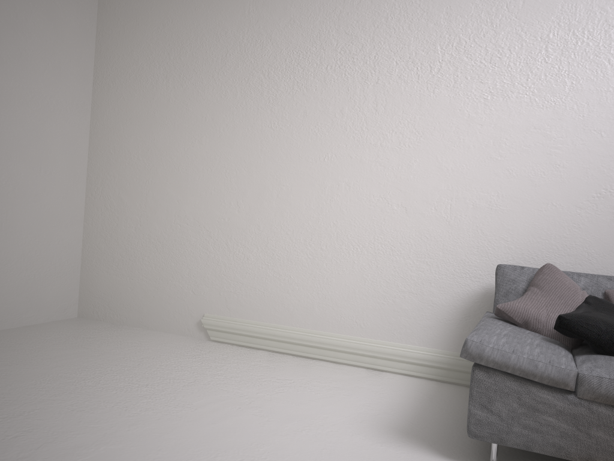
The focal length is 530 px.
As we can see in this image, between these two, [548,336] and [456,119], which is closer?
[548,336]

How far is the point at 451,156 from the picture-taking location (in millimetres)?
3252

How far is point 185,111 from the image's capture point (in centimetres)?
399

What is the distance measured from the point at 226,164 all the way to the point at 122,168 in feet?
3.16

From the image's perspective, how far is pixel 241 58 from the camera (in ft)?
12.5

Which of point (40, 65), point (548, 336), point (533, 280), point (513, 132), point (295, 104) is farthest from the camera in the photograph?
point (40, 65)

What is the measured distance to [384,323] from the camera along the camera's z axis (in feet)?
11.1

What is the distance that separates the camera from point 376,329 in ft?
11.2

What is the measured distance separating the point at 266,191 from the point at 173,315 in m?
1.20

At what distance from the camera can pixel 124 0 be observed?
4.22 meters

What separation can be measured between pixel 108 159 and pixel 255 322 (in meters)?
1.82

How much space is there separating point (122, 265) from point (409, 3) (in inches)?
113

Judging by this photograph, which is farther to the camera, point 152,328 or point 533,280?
point 152,328

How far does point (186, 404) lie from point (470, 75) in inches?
96.2

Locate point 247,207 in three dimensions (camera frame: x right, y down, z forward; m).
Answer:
(-0.58, -0.16, 3.78)

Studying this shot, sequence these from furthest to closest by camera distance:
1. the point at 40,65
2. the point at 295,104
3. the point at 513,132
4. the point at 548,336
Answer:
the point at 40,65 > the point at 295,104 > the point at 513,132 > the point at 548,336

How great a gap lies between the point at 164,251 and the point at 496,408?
281 centimetres

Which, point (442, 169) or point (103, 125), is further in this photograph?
point (103, 125)

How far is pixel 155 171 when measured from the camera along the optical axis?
4089mm

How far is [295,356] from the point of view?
11.9 feet

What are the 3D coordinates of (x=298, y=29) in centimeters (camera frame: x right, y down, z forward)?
(-21, -138, 365)

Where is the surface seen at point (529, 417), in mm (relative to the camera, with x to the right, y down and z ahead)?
(756, 698, 1992)

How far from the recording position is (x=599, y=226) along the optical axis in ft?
9.66
